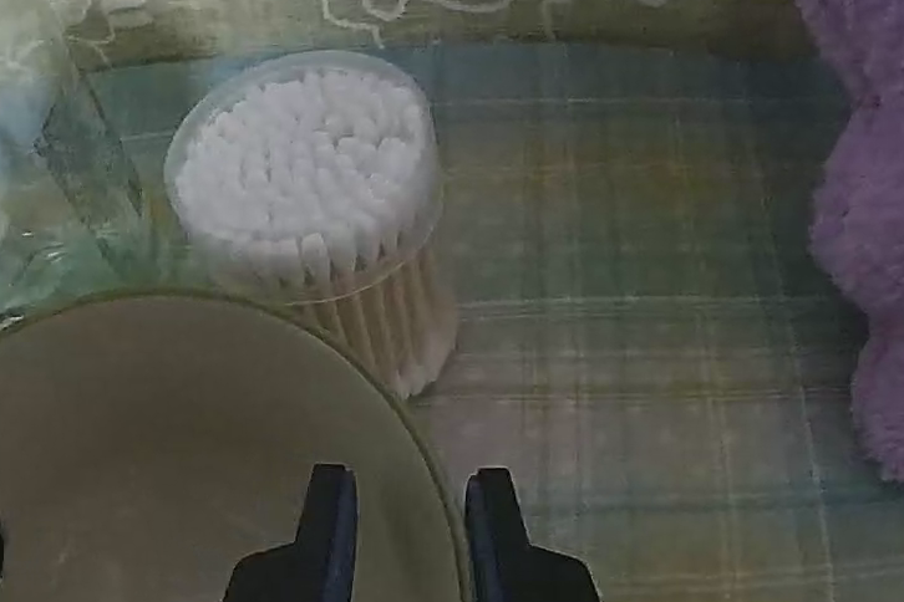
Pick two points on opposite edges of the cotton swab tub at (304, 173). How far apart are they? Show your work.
Real size: about 6.2 cm
Edges: (196, 107), (436, 254)
Size in pixels = sqrt((436 - 196)^2 + (254 - 107)^2) = 281 px
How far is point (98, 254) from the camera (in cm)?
19.3
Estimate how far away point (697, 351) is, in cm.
19.2
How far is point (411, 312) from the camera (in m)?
0.174
